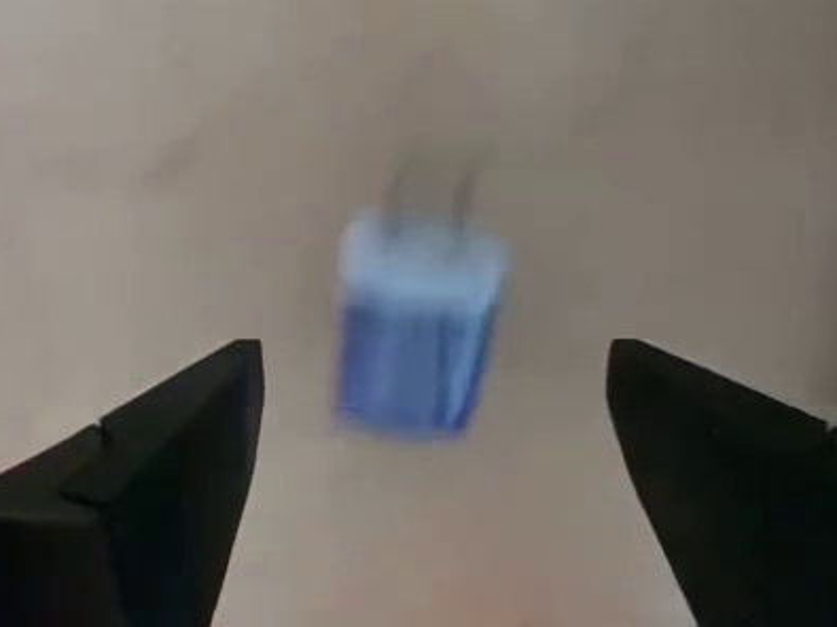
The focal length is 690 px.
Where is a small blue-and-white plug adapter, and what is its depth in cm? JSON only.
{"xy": [420, 325], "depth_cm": 12.4}
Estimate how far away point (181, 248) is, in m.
0.149
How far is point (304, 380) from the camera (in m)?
0.159
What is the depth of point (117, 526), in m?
0.060
